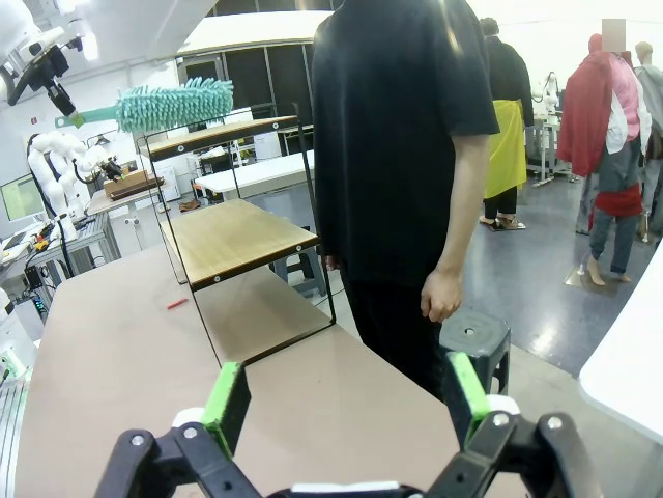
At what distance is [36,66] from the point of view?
467 mm

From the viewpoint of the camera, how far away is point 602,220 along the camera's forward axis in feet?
5.70

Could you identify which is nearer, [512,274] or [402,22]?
[402,22]

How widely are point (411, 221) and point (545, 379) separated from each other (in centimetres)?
114.9

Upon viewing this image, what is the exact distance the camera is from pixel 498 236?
8.812 feet

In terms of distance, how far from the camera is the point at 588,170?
5.649 ft

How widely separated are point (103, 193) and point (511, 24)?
5.72 meters

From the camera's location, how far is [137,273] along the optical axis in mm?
979

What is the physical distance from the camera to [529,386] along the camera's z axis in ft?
4.31

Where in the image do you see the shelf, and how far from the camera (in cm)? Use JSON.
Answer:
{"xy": [239, 239], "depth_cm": 60.6}

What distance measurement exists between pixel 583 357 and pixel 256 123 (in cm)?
165.9

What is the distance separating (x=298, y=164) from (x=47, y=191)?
172.3 cm

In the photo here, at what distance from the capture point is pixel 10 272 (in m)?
1.95

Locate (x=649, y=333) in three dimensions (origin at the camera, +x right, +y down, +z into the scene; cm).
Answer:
(50.7, 12.1, 43.0)

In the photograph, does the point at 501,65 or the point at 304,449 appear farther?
the point at 501,65

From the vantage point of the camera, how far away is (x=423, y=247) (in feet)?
2.25

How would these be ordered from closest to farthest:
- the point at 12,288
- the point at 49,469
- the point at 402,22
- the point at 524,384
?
the point at 49,469 < the point at 402,22 < the point at 524,384 < the point at 12,288

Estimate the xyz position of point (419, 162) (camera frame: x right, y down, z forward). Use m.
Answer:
(0.151, -0.165, 0.620)
